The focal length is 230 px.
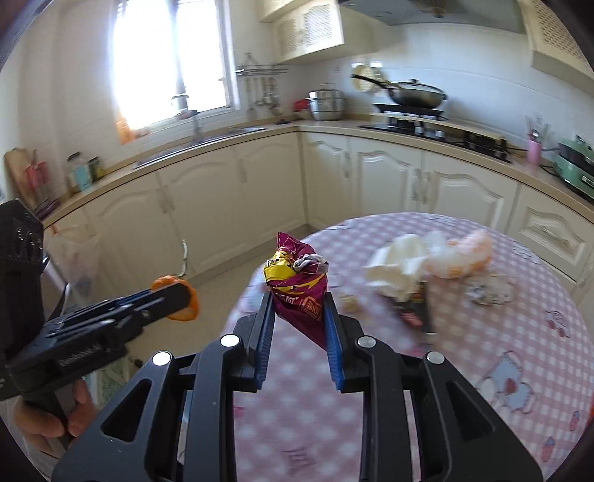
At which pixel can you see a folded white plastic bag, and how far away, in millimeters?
(399,265), 226 millimeters

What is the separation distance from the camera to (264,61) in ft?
4.721

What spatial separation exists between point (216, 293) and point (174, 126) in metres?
1.187

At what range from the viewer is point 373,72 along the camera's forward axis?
117.2cm

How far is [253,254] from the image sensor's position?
149.6 centimetres

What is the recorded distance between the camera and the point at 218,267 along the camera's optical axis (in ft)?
4.497

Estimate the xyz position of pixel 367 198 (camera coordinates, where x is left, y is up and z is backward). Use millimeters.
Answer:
(-363, 219, -1111)

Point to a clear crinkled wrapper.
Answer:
[489,291]

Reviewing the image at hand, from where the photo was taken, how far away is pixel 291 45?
1.279 m

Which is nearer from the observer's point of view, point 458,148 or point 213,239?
point 458,148

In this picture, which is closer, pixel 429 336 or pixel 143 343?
pixel 429 336

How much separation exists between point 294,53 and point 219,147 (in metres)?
1.050

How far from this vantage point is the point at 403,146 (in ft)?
2.657

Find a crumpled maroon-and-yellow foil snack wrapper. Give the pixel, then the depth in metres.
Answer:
(299, 283), 0.113 metres

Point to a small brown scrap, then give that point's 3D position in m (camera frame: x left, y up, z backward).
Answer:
(348, 303), at (-0.061, -0.072, -0.255)

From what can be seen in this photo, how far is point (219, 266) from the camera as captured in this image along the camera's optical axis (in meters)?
1.372

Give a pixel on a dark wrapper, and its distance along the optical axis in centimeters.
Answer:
[414,307], 21.8 centimeters

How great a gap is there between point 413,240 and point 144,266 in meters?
1.274

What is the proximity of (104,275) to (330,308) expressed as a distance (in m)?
1.338

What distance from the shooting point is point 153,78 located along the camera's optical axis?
3.691 feet

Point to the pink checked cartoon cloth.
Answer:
(463, 370)

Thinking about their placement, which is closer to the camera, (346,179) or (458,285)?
(458,285)

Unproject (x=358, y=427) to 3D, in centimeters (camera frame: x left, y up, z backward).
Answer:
(-5.2, -15.6, -14.0)
